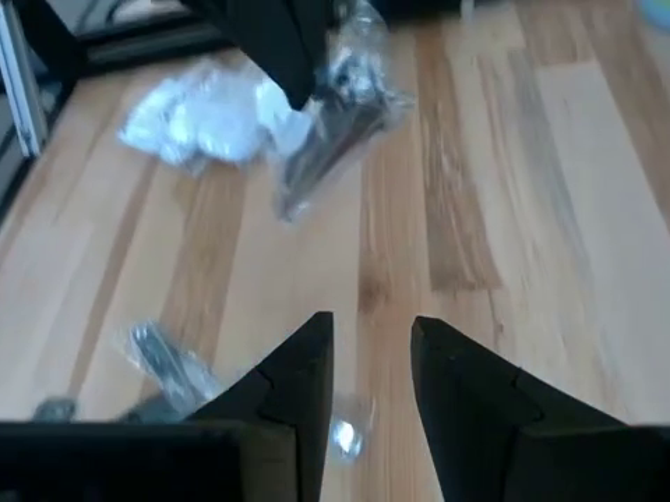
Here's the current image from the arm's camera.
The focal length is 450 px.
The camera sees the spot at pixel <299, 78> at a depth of 12.3 cm.
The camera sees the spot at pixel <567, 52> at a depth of 34.6 cm.
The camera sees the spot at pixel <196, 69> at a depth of 40.5 cm.
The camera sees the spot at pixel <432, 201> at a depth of 30.1 cm.
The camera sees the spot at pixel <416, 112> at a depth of 34.9 cm.
